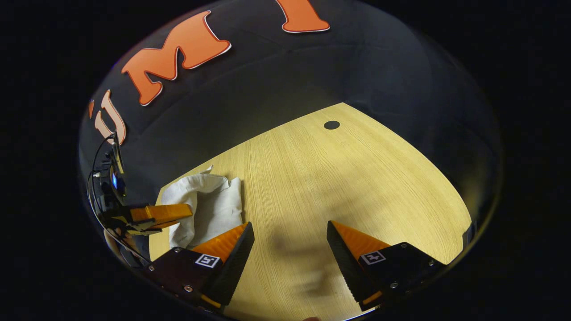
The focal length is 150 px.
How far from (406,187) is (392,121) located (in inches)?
13.90

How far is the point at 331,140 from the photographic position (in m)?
0.40

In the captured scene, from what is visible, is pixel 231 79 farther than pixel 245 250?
Yes

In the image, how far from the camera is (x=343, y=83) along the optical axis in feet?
1.50

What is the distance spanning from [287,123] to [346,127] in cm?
24.8

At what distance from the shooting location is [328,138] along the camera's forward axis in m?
0.41

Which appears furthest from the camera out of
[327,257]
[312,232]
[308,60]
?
[308,60]

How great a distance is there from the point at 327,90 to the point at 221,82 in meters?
0.39

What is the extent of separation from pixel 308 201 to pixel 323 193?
0.04 metres

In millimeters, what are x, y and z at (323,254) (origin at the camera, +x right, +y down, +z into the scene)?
(66, 184, 200)

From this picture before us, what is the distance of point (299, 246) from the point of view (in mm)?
227

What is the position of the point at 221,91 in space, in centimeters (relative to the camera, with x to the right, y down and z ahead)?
(-20.8, -26.7, 37.0)

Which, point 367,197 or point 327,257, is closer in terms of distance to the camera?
point 327,257

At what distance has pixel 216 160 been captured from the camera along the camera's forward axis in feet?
1.93

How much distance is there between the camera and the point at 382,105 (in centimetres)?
40.3

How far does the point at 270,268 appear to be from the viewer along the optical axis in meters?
0.21

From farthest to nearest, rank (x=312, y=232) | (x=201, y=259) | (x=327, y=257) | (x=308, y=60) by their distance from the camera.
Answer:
(x=308, y=60) → (x=312, y=232) → (x=327, y=257) → (x=201, y=259)

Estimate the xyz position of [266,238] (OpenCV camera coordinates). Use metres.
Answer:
(-0.043, 0.179, 0.262)

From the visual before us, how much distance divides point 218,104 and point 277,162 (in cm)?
30.2

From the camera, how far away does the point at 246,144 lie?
0.58m

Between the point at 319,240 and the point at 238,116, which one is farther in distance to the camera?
the point at 238,116

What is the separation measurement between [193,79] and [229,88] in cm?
13.2

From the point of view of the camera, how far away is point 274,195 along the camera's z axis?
33.8 centimetres
